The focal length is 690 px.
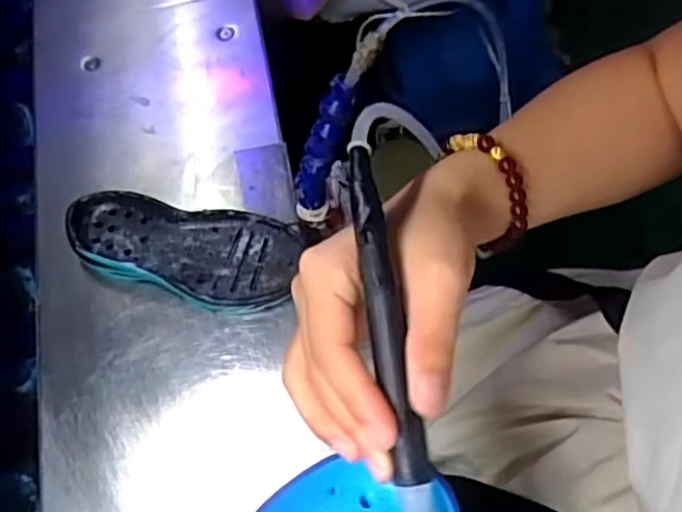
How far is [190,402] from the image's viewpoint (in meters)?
0.56

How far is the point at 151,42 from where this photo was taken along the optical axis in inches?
28.00

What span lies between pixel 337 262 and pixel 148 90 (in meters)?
0.49

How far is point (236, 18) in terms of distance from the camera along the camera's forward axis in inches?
28.41

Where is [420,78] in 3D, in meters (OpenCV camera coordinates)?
(0.152, -0.340, 1.317)

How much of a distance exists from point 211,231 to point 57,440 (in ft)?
0.69

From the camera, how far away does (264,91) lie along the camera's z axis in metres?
0.68

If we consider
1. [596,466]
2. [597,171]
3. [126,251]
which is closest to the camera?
[597,171]

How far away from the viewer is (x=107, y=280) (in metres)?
0.60

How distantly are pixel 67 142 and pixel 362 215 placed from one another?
496mm

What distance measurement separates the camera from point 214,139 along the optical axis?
65.4 centimetres

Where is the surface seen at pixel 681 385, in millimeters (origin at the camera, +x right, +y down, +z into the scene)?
(131, 50, 265)

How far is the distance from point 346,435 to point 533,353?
214mm

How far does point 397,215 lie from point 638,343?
0.12 m

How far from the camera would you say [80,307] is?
23.74 inches

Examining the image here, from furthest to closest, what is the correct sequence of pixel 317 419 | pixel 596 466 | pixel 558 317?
pixel 558 317, pixel 596 466, pixel 317 419

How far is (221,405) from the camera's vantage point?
1.834ft

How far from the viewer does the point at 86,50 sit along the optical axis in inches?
28.00

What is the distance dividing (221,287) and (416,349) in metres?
0.35

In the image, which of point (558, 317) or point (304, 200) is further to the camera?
point (304, 200)

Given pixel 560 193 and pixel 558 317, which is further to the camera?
pixel 558 317

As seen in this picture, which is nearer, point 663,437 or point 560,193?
point 663,437

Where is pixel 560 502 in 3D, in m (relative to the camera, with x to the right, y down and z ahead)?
(0.126, 0.141, 0.395)
